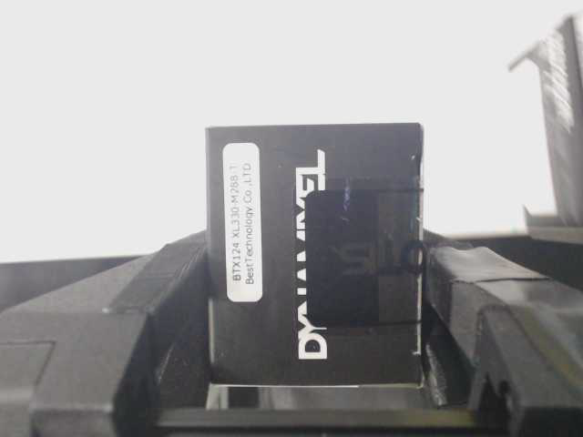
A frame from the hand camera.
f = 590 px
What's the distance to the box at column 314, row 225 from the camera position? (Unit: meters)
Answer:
0.134 meters
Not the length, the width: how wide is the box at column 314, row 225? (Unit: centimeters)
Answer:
4.8 centimeters
